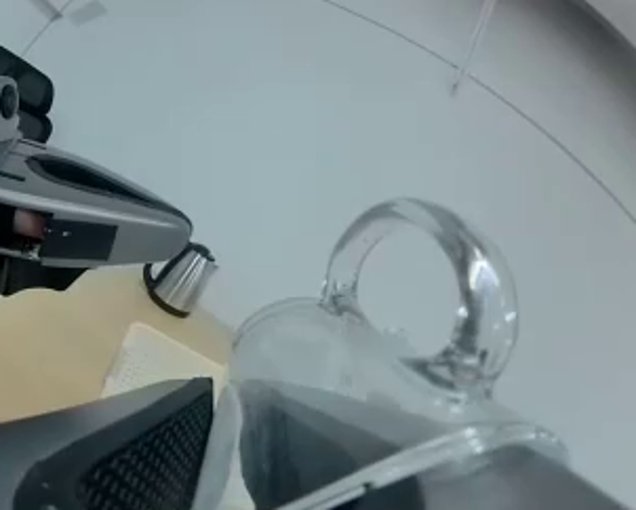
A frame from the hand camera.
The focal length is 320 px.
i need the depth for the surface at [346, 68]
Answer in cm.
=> 118.7 centimeters
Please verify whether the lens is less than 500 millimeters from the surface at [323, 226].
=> no
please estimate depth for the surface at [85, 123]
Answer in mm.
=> 1099 millimeters
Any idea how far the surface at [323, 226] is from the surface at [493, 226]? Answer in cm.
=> 65.2 centimeters
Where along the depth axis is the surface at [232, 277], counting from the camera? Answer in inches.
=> 45.0 inches
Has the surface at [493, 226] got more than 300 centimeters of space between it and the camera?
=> no
